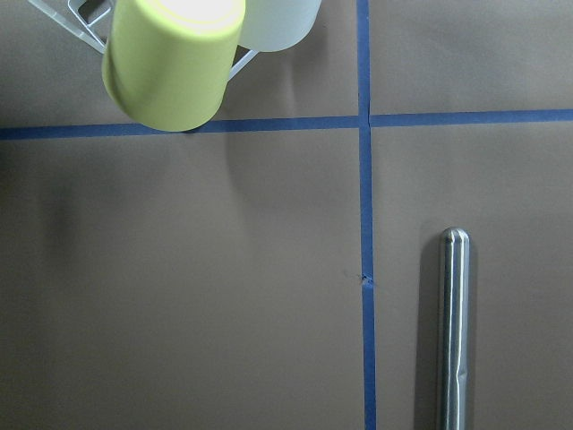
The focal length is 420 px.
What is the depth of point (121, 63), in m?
0.219
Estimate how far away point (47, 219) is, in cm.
35.2
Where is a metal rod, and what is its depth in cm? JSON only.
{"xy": [454, 306], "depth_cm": 33.7}
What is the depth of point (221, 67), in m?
0.221
